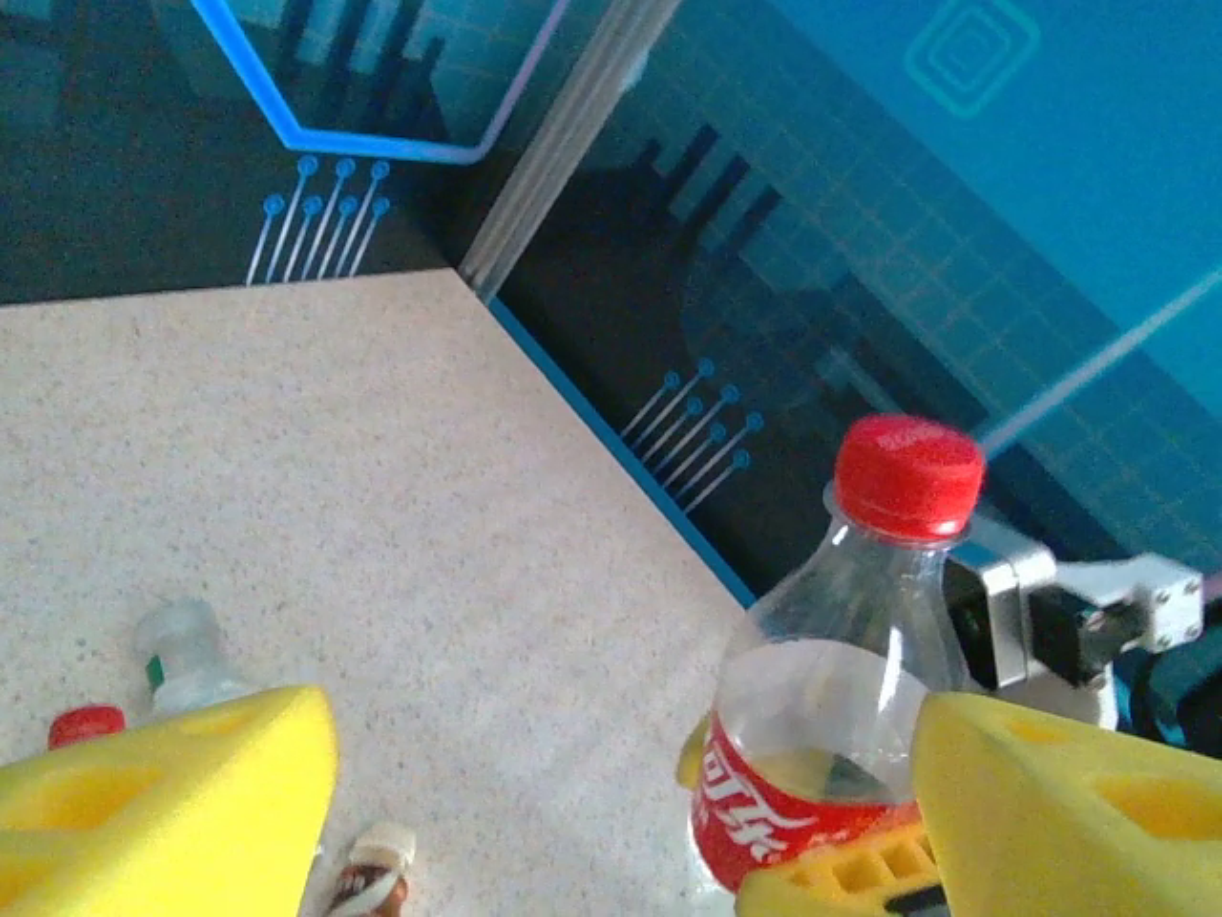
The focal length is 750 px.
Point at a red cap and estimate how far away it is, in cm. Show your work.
Pixel: (909, 472)
Edges: (838, 454), (976, 500)
Apparent size = sqrt((976 - 838)^2 + (500 - 454)^2) = 145 px
Physical size: about 3.0 cm
Distance from the camera = focal length * physical size / apparent size = 750 * 3.0 / 145 = 15.5 cm
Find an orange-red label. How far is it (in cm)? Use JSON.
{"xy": [749, 826], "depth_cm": 19.2}
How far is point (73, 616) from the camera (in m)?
0.410
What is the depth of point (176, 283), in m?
0.595
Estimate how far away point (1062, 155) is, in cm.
54.7
